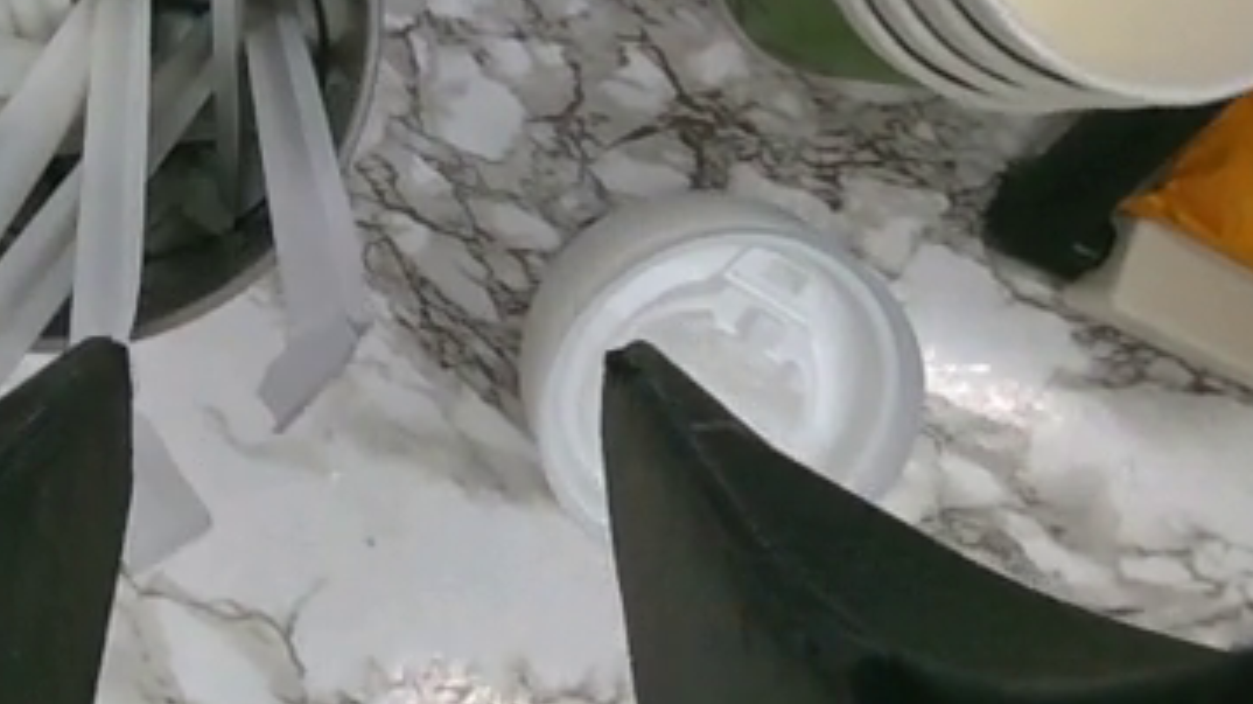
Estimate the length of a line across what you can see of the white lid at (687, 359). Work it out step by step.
Physical size: about 9.2 cm
Edges: (522, 381), (910, 331)
Size in pixels = sqrt((910 - 522)^2 + (381 - 331)^2) = 391 px
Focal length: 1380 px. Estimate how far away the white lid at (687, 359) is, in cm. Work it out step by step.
Depth = focal length * physical size / size in pixels = 1380 * 9.2 / 391 = 32.5 cm
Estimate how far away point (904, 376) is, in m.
0.325
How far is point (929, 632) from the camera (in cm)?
7.2
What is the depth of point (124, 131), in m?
0.222
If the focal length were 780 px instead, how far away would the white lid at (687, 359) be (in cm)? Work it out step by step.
Depth = focal length * physical size / size in pixels = 780 * 9.2 / 391 = 18.4 cm
